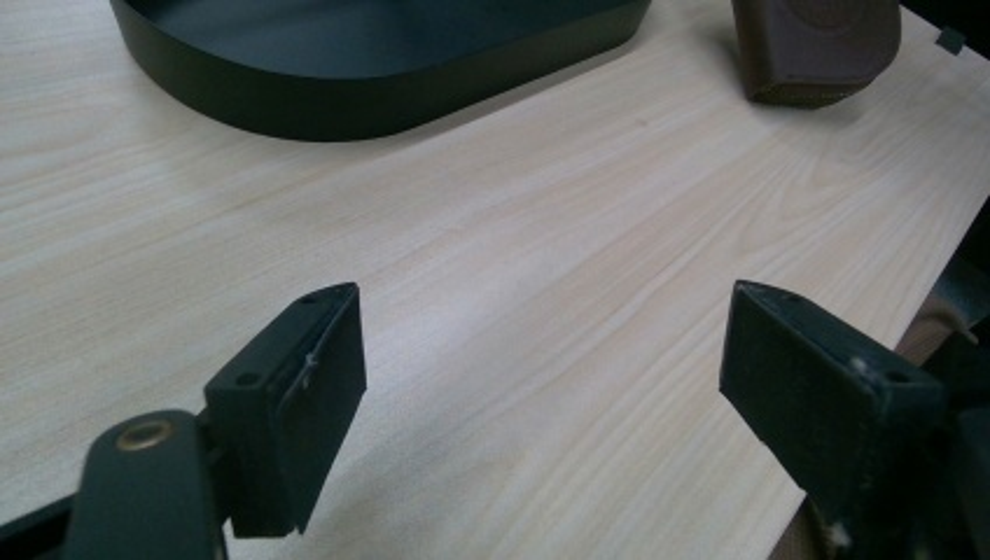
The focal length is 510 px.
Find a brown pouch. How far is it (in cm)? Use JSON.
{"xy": [820, 45], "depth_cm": 28.5}
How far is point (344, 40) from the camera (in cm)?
23.1
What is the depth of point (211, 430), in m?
0.065
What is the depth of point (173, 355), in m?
0.142
